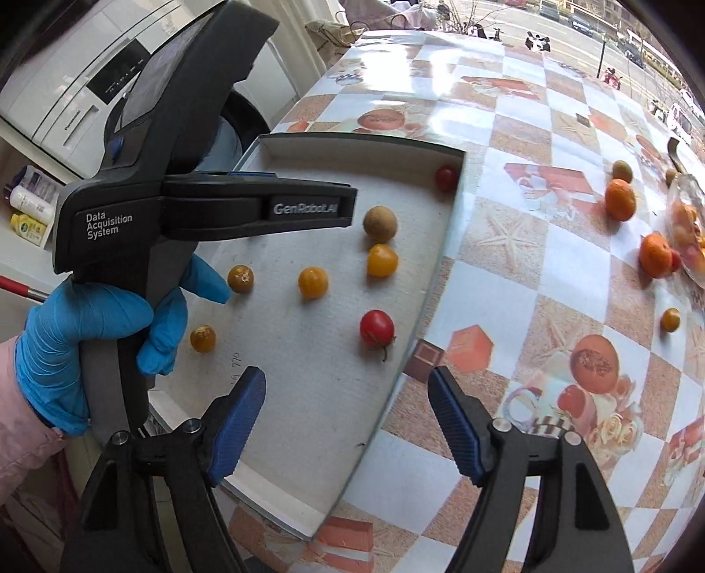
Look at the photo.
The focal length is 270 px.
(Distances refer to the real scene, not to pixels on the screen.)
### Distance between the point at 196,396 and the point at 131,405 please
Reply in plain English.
Taking depth into account, the point at 196,396 and the point at 131,405 are 0.114 meters apart.

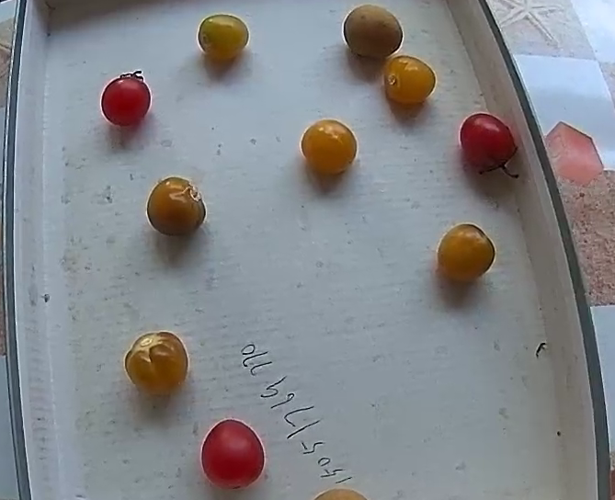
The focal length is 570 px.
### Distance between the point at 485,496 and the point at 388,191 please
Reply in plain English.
Taking depth into account, the point at 485,496 and the point at 388,191 are 0.127 meters apart.

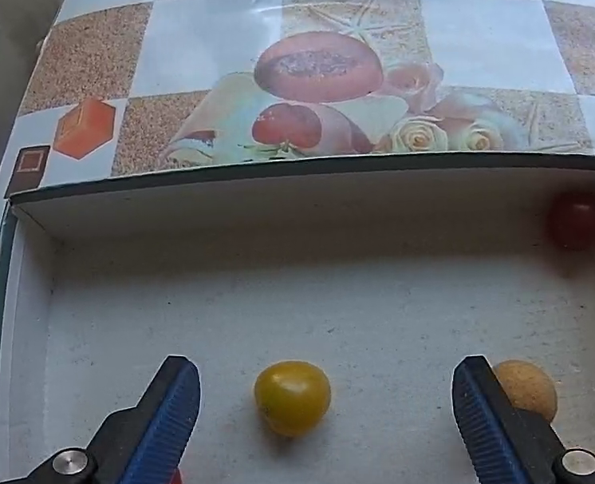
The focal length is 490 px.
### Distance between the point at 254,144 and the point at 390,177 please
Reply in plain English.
Taking depth into account, the point at 254,144 and the point at 390,177 are 0.061 meters apart.

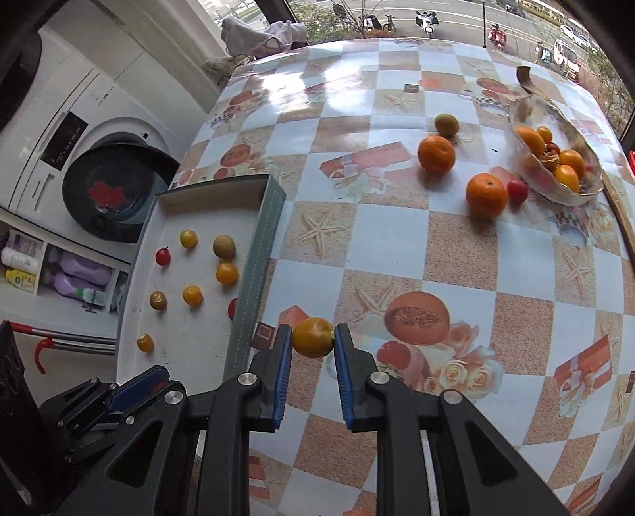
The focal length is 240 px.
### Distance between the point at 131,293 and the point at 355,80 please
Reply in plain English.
Taking depth into account, the point at 131,293 and the point at 355,80 are 0.438 meters apart.

